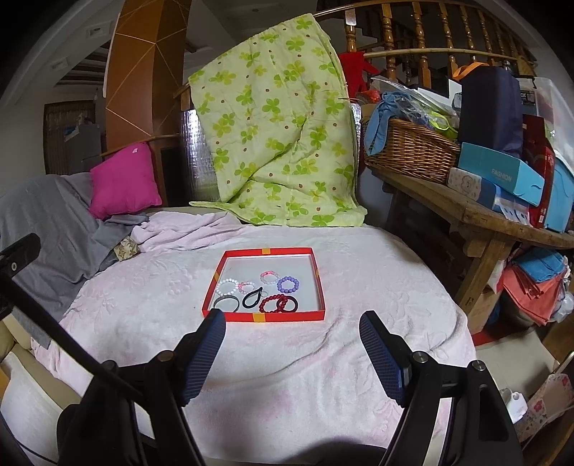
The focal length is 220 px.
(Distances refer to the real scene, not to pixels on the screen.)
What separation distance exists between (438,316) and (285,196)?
0.824 meters

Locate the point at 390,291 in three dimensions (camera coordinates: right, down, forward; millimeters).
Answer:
(262, 102, 534)

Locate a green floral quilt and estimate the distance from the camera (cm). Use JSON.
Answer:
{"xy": [276, 125], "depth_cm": 95.2}

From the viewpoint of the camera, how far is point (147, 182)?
32.79 inches

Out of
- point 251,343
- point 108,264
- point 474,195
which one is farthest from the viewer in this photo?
point 108,264

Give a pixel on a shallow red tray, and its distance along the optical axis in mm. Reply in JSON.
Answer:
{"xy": [264, 317], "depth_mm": 440}

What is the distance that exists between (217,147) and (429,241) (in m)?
1.168

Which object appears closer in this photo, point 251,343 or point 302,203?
point 251,343

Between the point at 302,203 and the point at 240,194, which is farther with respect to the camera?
the point at 240,194

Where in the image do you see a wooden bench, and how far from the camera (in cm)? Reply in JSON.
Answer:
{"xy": [477, 215], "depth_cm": 39.7}

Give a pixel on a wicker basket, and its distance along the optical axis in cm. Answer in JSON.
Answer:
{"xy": [409, 151], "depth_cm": 67.4}

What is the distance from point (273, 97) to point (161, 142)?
2.075 feet

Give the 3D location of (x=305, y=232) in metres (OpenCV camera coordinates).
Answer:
(0.056, -0.077, 0.847)

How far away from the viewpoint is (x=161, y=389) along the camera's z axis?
0.179 feet

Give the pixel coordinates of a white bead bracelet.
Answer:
(227, 287)

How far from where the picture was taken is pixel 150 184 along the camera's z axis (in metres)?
0.849

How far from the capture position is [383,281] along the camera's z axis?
57.2 centimetres

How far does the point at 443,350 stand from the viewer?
13.96 inches

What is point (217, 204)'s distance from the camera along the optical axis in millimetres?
944

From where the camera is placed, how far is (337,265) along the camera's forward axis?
643mm

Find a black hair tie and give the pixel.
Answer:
(252, 298)

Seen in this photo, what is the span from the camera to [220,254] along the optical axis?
71.0cm

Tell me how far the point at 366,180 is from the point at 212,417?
4.137 ft
